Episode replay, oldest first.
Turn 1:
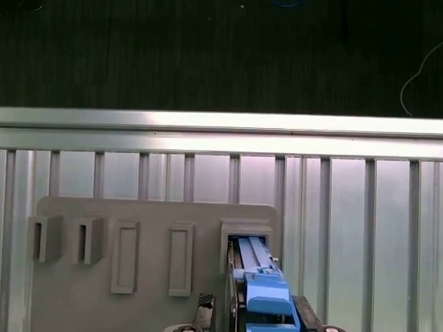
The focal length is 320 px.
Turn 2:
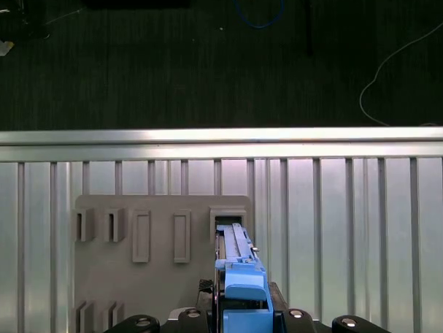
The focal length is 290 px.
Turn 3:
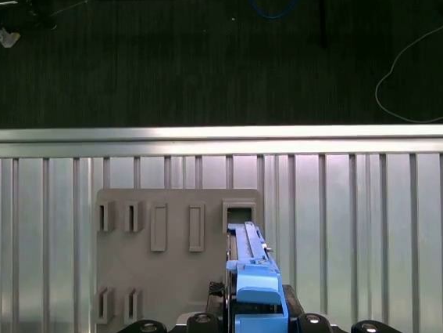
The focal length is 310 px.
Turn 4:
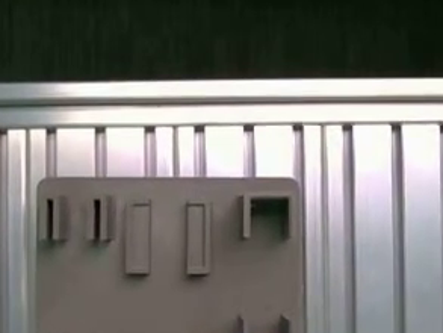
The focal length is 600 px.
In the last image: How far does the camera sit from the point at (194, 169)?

482 millimetres

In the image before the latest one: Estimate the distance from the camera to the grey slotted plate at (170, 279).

390 millimetres

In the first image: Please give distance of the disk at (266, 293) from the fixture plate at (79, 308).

217 millimetres

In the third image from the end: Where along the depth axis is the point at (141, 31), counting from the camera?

1183 millimetres

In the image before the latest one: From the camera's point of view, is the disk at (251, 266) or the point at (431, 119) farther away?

the point at (431, 119)

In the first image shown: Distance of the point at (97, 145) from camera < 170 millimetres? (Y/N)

N

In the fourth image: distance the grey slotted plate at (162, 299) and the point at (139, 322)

26 millimetres

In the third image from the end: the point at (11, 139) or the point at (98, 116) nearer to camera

the point at (11, 139)

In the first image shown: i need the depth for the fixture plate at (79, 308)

273 millimetres

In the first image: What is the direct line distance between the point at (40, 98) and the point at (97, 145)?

1009 millimetres

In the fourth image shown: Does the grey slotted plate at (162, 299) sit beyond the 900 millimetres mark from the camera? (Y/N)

N

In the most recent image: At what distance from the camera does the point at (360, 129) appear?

491 millimetres

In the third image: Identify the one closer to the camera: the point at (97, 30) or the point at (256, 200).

the point at (256, 200)

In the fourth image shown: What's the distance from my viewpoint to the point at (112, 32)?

1327 millimetres

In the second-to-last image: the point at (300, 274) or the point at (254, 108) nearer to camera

the point at (300, 274)

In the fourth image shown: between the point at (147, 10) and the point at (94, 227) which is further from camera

the point at (147, 10)

